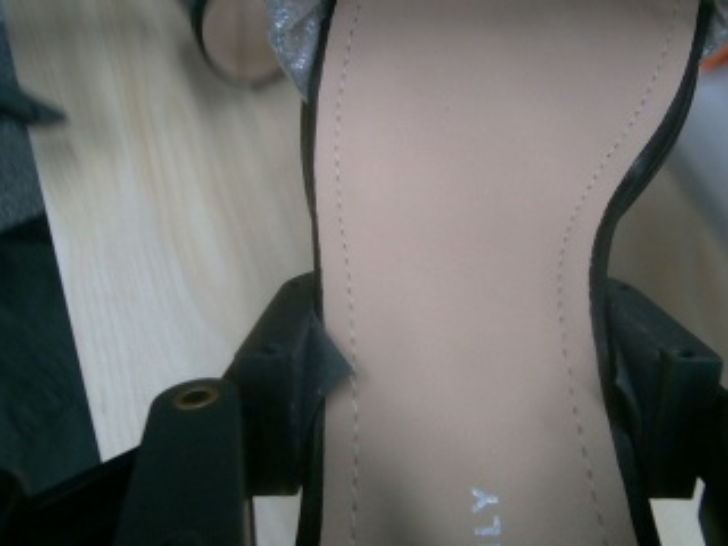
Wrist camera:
For the beige insole at (460, 228) versus point (121, 383), closer to the camera is the beige insole at (460, 228).
Point (201, 465) sits 5.8 cm from the camera.
Measured from the camera, point (46, 153) is 24.1 cm away.
Comparing point (28, 406) and point (260, 271), the smaller distance from the camera belongs to point (260, 271).
The scene depth at point (465, 133) is 8.7 cm.
The camera sees point (567, 76) at a depth of 8.6 cm.
The vector from the beige insole at (460, 228) to point (567, 76) has a length of 3.5 cm.
